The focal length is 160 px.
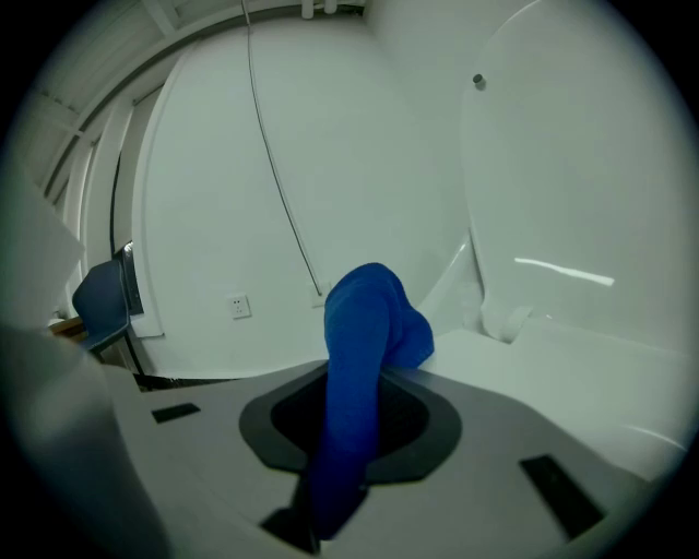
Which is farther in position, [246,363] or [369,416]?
[246,363]

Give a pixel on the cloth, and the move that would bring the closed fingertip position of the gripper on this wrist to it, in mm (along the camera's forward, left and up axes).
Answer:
(366, 329), offset (-18, -15, 26)

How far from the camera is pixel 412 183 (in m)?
0.62

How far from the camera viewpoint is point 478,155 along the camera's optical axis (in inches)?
5.39

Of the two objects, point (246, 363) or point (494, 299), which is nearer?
point (494, 299)

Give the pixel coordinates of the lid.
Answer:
(579, 165)

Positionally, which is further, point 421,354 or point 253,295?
point 253,295

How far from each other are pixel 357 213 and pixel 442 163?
48.6 centimetres

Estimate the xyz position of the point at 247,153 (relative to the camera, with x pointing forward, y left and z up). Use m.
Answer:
(0.510, 0.431, 0.521)

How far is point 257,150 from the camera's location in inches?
20.24

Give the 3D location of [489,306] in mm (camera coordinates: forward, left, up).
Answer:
(138, -141, -27)

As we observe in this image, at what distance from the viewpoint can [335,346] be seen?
0.286ft

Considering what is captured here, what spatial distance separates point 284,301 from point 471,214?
633mm

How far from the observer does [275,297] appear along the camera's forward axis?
610mm

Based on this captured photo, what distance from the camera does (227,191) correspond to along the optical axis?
0.52 metres

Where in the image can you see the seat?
(568, 372)

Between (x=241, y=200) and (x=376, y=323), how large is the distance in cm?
71.8

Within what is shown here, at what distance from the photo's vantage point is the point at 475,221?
15.2cm

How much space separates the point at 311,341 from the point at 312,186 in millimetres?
623

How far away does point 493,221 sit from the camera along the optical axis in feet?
0.44
